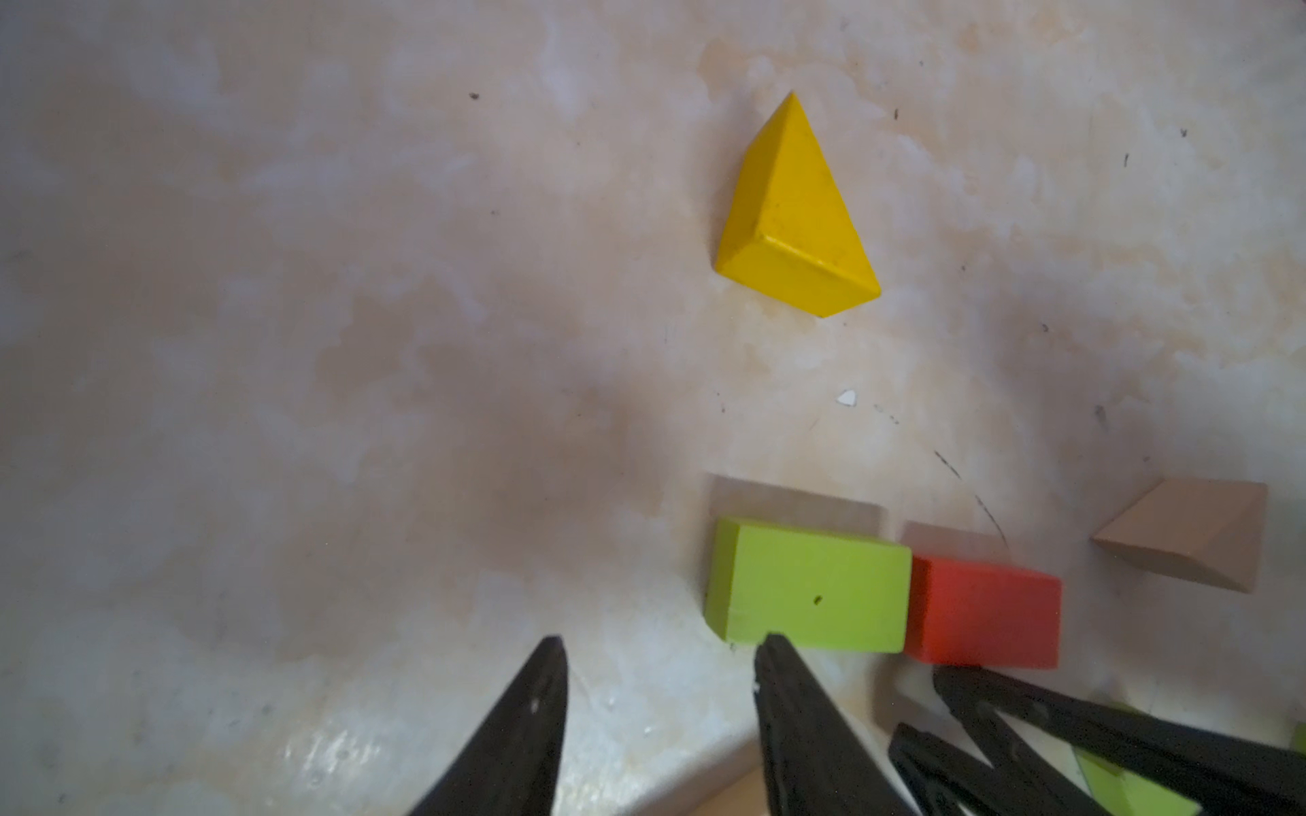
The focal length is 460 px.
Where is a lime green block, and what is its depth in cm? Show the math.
Location: (818, 587)
Endpoints: (710, 577), (907, 600)
Apparent size = sqrt((907 - 710)**2 + (600 - 577)**2) = 198 px
Actual size ~ 6.2 cm
Depth = focal length * actual size / apparent size = 460 * 6.2 / 198 = 14.4 cm
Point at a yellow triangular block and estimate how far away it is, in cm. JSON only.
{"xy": [791, 250], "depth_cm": 12.0}
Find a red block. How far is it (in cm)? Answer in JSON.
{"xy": [986, 610], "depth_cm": 14.8}
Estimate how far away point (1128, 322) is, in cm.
20.0
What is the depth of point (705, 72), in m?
0.148
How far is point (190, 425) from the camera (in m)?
0.104
